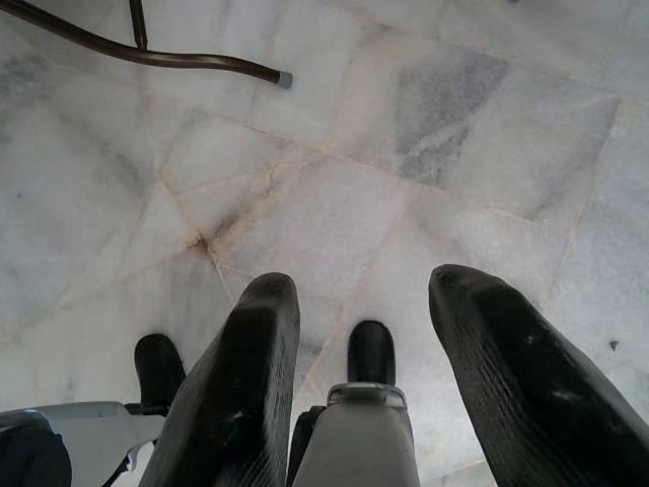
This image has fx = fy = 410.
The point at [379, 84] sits 70.5 cm from the camera.
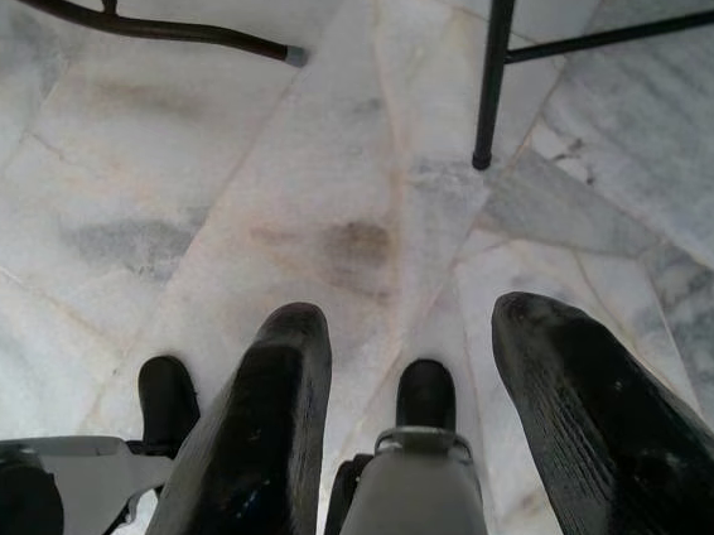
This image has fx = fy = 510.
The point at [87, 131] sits 75.0 cm from the camera.
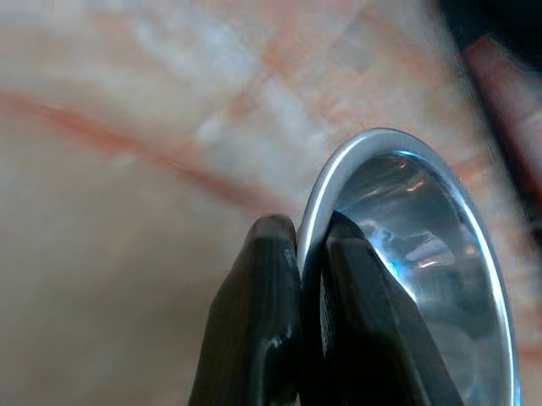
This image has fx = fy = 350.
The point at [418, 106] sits 36.6 cm from the camera.
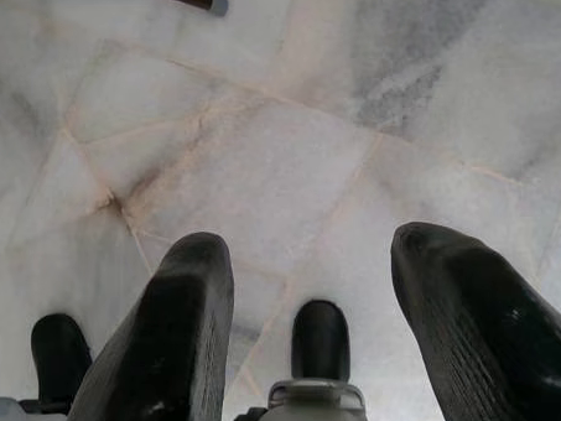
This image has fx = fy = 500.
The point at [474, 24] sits 68.7 cm from the camera.
